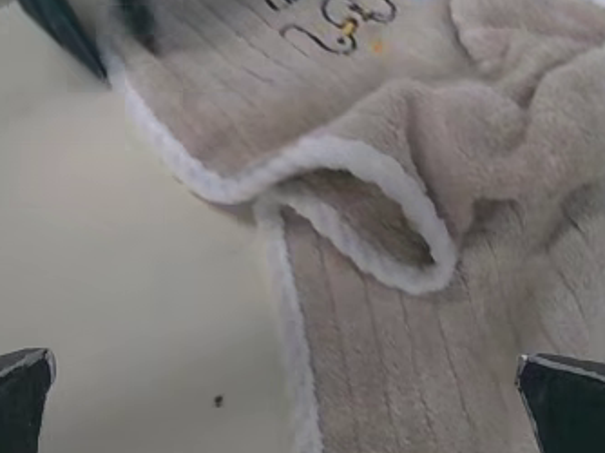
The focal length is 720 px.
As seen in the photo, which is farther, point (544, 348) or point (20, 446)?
point (544, 348)

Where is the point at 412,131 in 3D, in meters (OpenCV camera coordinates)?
(0.033, -0.029, 0.230)

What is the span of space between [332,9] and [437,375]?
0.527ft

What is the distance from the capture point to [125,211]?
0.824ft

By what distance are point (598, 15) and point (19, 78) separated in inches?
9.37

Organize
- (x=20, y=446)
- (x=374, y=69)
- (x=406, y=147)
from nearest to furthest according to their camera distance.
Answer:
1. (x=20, y=446)
2. (x=406, y=147)
3. (x=374, y=69)

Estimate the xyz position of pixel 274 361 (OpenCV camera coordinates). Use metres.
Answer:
(-0.009, 0.043, 0.226)

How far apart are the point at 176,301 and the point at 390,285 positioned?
0.233 ft

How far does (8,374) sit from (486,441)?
171 millimetres

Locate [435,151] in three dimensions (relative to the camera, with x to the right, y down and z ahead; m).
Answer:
(0.041, -0.023, 0.232)

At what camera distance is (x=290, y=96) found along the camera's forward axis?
0.920 ft

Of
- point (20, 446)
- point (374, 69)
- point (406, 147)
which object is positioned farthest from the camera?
point (374, 69)

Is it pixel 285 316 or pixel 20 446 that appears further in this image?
pixel 285 316

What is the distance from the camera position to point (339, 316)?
0.234 metres

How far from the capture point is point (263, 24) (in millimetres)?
300

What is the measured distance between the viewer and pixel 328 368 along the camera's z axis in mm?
224

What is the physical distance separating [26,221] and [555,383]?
202 mm

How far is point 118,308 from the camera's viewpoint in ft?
0.759

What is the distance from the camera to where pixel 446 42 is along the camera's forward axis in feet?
0.993

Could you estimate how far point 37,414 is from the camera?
89 mm

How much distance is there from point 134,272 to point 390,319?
8.6 centimetres

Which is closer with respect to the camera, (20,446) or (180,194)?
(20,446)

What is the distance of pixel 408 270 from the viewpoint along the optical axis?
0.788 ft
